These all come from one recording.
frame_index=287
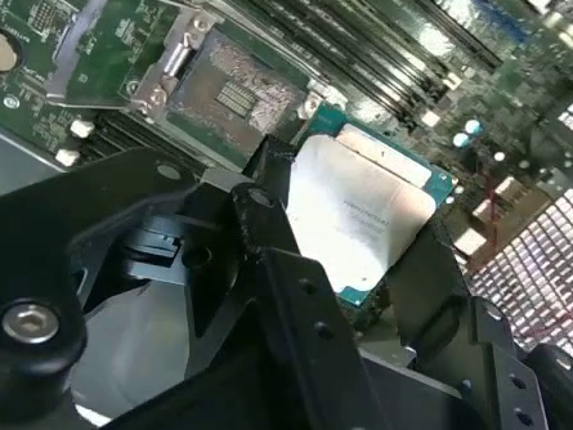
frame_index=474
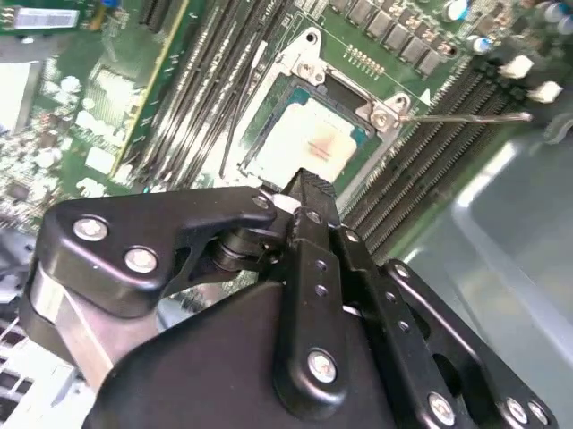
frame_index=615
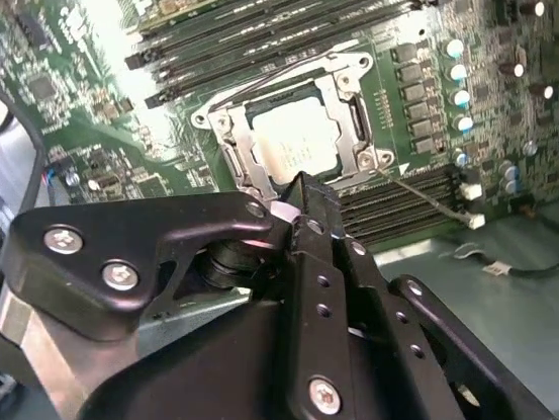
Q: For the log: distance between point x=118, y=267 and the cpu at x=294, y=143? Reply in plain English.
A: Roughly 0.164m.
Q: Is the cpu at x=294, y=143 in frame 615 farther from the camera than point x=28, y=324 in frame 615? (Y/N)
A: Y.
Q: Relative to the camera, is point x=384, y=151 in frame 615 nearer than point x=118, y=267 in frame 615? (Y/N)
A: N.
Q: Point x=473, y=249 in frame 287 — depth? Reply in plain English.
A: It's 0.292m away.
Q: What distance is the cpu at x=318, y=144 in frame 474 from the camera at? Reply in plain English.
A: The camera is 0.189m from the cpu at x=318, y=144 in frame 474.
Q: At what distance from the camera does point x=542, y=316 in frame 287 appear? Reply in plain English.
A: Its depth is about 0.225m.
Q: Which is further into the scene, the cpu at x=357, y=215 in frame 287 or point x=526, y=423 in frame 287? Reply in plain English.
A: That would be the cpu at x=357, y=215 in frame 287.
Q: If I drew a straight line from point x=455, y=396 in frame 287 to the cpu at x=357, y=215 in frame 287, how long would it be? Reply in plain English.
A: 0.067m
